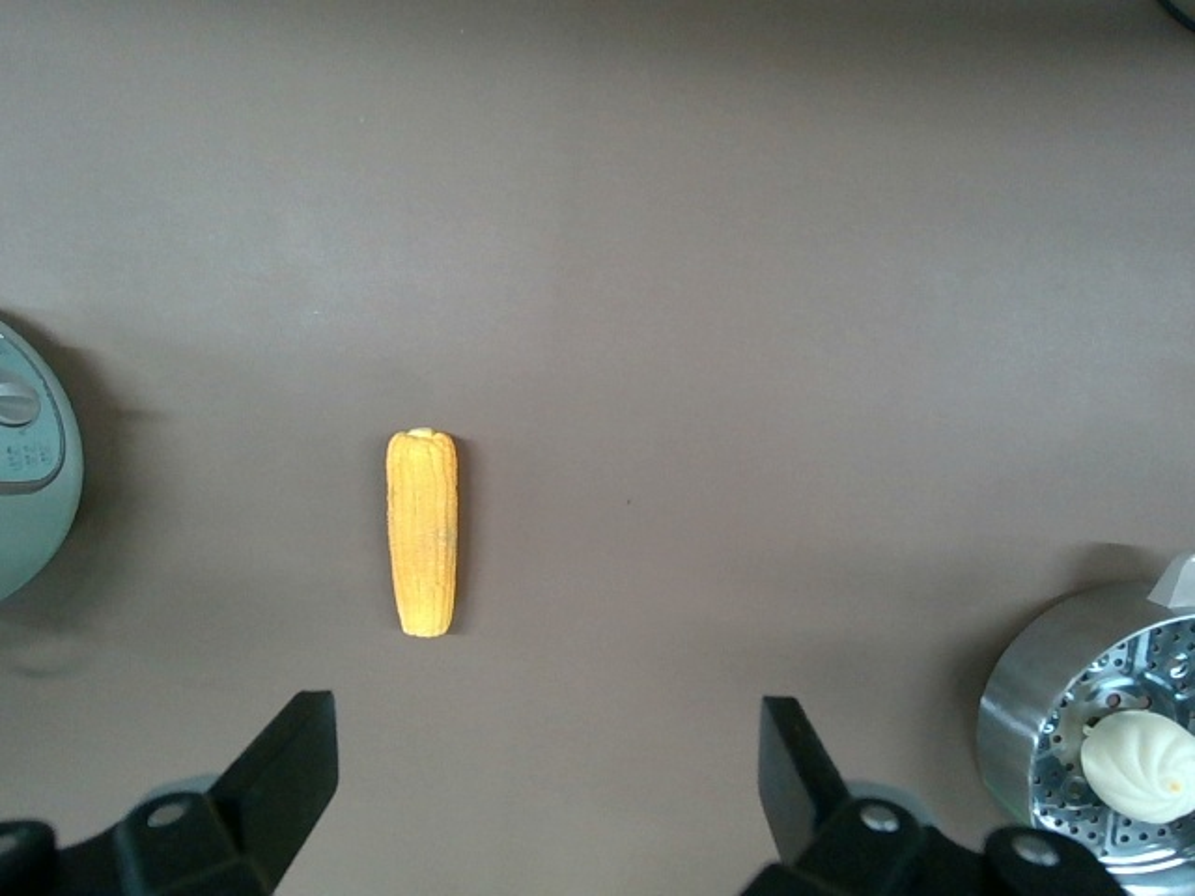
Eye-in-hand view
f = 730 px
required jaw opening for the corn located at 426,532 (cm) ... 5.2
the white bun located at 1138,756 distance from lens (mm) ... 515
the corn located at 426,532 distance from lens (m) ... 0.525
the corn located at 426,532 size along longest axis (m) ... 0.157
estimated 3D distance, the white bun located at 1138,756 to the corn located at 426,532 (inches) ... 21.2
